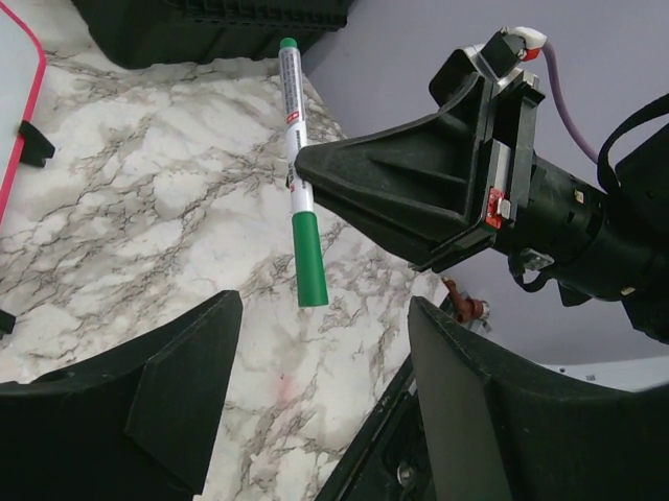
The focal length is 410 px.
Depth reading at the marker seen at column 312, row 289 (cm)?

around 17.2 centimeters

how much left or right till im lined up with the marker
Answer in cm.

left 0.4 centimeters

